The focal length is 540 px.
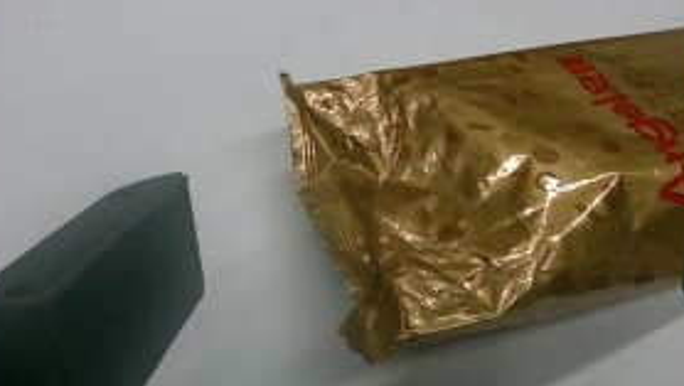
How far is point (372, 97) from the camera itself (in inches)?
5.62

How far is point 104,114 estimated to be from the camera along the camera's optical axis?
19.5 centimetres

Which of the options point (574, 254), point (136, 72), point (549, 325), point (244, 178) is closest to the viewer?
point (574, 254)

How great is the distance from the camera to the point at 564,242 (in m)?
0.114

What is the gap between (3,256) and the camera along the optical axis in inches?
6.19

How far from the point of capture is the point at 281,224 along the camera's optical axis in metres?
0.162

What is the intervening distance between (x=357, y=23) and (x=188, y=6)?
7.2 centimetres

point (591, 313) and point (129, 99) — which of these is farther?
point (129, 99)

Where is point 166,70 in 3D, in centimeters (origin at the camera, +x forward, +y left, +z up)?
(21.0, 6.5, 4.6)

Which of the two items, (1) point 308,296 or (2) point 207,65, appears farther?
(2) point 207,65

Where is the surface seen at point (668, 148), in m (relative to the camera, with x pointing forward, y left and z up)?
(0.124, -0.081, 0.011)

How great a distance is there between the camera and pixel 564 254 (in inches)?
4.45

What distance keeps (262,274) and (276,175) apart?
0.120 feet

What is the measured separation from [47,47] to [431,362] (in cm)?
18.8

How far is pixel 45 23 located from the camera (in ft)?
0.756

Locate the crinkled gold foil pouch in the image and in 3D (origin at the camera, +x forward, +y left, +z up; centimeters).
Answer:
(574, 180), at (11.8, -5.4, 0.3)

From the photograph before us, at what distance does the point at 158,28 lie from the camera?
22.8 centimetres

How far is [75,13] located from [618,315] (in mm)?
235
